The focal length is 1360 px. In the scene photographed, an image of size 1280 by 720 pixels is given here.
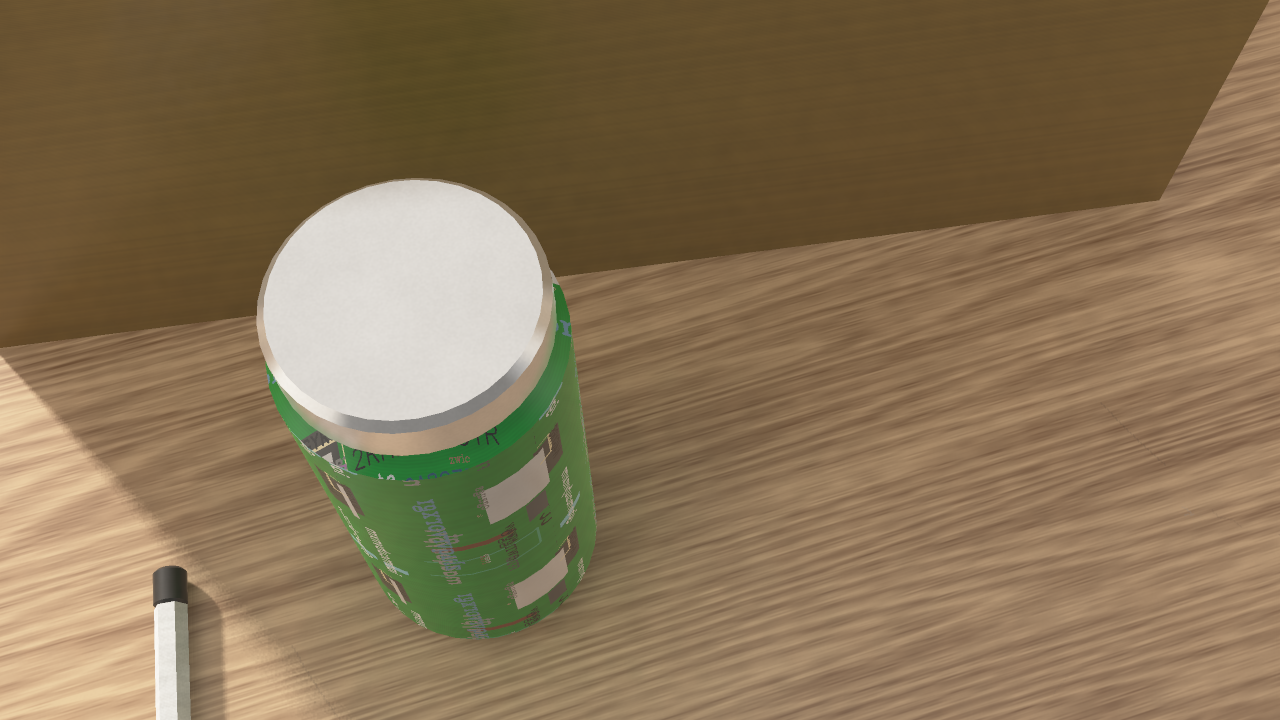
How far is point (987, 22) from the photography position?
378mm

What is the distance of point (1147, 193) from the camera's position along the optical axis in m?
0.468

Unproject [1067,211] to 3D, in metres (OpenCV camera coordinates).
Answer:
(0.148, -0.051, 0.472)

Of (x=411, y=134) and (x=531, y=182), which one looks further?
(x=531, y=182)

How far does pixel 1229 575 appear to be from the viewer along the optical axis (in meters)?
0.409

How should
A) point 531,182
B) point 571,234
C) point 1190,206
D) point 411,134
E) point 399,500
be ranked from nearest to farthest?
point 399,500 < point 411,134 < point 531,182 < point 571,234 < point 1190,206

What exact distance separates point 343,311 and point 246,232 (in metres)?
0.141

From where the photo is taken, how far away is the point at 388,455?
29.3cm

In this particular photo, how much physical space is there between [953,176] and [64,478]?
30.1 cm

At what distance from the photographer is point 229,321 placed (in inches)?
18.04

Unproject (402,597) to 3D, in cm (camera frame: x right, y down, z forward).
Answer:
(-6.6, 6.6, 38.0)

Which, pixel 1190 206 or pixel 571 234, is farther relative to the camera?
pixel 1190 206

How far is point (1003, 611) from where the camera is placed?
1.331 feet

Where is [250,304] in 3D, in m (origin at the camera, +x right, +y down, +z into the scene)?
(-0.129, -0.018, 0.453)

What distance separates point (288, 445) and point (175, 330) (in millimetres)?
61

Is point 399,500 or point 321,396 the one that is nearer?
point 321,396

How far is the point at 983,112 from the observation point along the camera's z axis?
414 millimetres

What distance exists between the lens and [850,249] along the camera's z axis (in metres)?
0.467

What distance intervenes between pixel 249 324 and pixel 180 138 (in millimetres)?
97

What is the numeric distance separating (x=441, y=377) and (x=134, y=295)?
19.9 cm

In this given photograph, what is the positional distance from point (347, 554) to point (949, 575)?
0.183 m

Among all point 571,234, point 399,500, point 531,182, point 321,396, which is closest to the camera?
point 321,396

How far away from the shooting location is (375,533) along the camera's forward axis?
33.2cm
